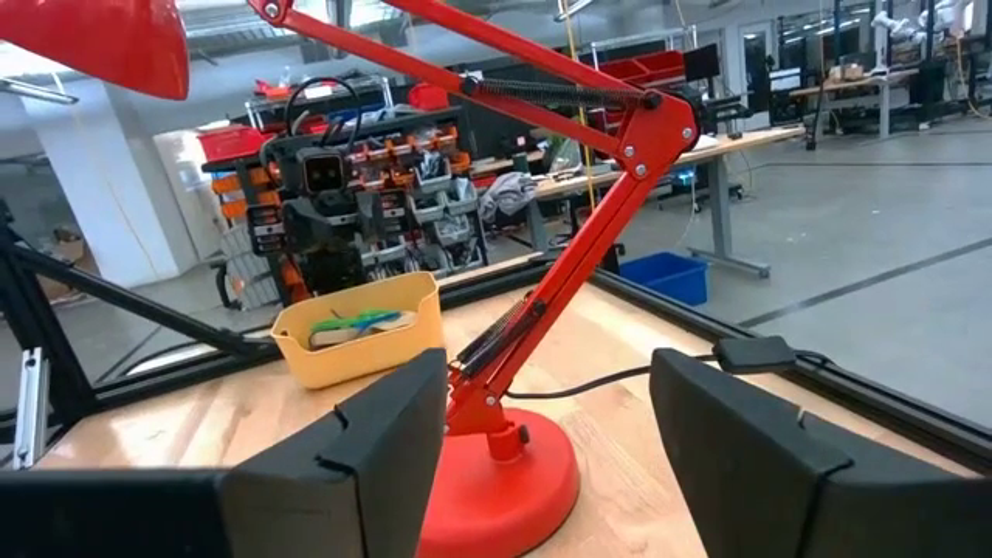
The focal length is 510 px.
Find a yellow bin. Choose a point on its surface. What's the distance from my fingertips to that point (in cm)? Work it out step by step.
Where the fingertips would meet: pixel (546, 367), depth ≈ 10.9 cm
Yellow bin: pixel (326, 366), depth ≈ 57.7 cm
Forward = object depth − fingertip depth = 57.7 − 10.9 = 46.8 cm
Right of the fingertips ≈ -20.7 cm
Down from the fingertips ≈ 7.9 cm
Distance = √(forward² + right² + down²) = √(46.8² + (-20.7)² + 7.9²) = 51.8 cm
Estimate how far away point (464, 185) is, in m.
2.266
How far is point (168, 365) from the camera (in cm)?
73.3
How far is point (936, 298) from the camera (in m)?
2.124
